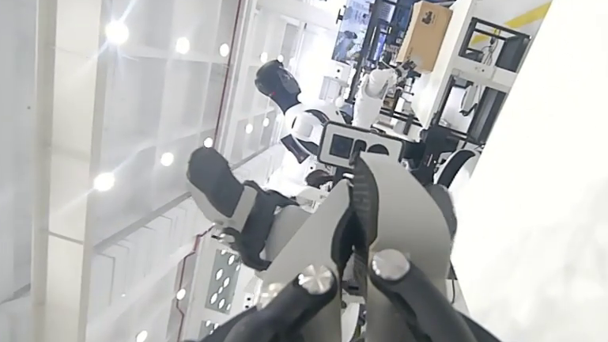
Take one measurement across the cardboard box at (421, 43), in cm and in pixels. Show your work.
True size ≈ 28.4 cm
Edge pixels: (414, 66), (434, 4)
Apparent size = √((434 - 414)² + (66 - 4)²) = 65 px
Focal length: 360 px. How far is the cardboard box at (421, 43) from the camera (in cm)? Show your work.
Distance from the camera = focal length · true size / apparent size = 360 · 28.4 / 65 = 157.3 cm
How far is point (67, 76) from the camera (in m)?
3.38
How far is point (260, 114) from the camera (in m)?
5.92
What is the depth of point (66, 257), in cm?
378.5
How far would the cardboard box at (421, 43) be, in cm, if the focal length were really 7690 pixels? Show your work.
Distance from the camera = focal length · true size / apparent size = 7690 · 28.4 / 65 = 3359.9 cm
